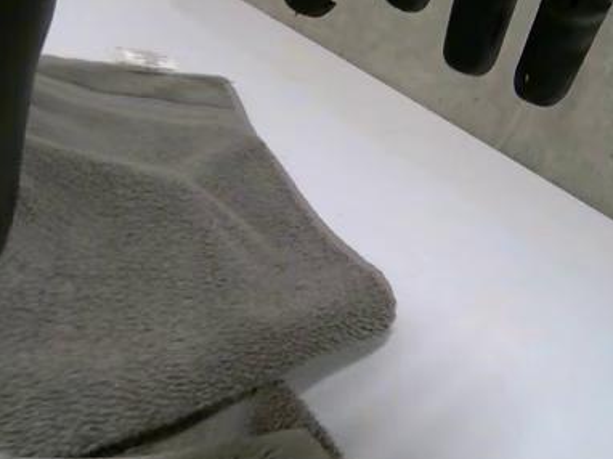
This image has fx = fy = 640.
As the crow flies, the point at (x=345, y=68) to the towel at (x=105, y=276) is 54.7 centimetres.
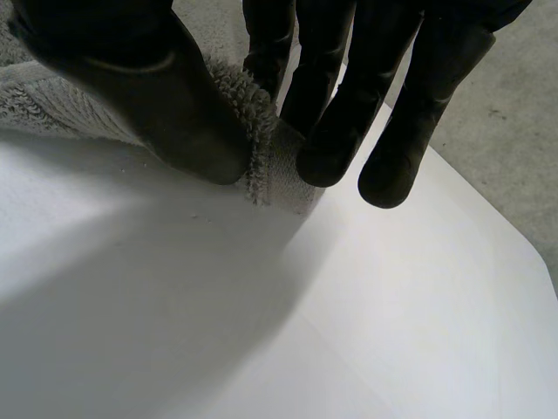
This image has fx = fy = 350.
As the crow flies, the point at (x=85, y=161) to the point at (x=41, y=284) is 6.3 centimetres.
